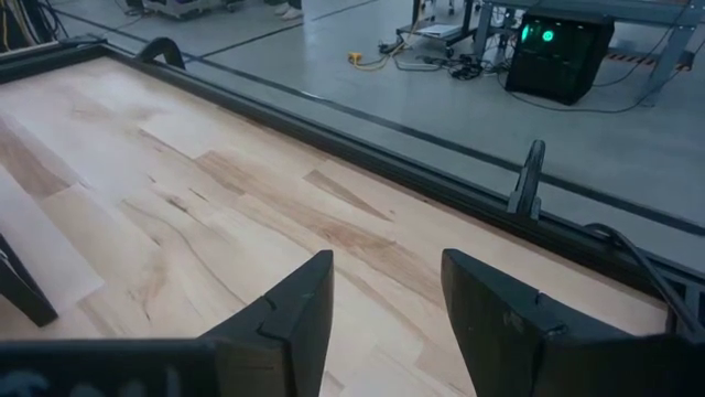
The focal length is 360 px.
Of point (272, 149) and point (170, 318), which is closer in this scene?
point (170, 318)

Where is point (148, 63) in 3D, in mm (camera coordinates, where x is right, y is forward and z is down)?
(-331, 570, -219)

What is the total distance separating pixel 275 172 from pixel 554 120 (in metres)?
2.27

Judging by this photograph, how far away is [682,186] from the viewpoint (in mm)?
1663

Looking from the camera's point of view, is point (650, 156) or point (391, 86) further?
point (391, 86)

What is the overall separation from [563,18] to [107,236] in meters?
2.61

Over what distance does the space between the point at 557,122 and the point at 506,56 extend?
92.3 centimetres

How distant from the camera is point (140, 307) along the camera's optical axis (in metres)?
0.25

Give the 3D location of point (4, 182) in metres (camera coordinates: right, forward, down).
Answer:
(-0.353, 0.358, -0.017)

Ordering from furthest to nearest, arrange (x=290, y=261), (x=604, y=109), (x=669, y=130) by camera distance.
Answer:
(x=604, y=109), (x=669, y=130), (x=290, y=261)

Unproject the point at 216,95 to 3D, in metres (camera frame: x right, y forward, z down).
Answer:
(-0.186, 0.482, -0.141)

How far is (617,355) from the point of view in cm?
4.4

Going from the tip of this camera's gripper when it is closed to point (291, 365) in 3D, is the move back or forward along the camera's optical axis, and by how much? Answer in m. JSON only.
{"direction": "back", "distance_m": 0.048}

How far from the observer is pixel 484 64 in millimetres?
2806

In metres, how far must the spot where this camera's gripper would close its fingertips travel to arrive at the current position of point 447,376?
0.14

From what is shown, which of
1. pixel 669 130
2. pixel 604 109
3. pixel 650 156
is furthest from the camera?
pixel 604 109

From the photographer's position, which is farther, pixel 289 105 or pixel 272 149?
pixel 289 105

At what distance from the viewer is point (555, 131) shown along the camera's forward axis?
2.07m

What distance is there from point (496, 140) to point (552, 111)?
1.853 ft

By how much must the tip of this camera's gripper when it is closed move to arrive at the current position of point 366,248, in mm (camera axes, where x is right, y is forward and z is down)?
(-1, 174, 20)

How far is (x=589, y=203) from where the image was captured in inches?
62.42

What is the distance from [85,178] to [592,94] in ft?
9.51

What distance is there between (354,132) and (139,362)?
212.5 centimetres

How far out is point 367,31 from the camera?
360.0 cm

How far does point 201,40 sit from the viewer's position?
3.58 m

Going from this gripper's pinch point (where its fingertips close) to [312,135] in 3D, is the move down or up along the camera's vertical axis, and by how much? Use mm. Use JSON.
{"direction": "up", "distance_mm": 90}

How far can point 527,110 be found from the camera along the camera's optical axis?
227.7cm
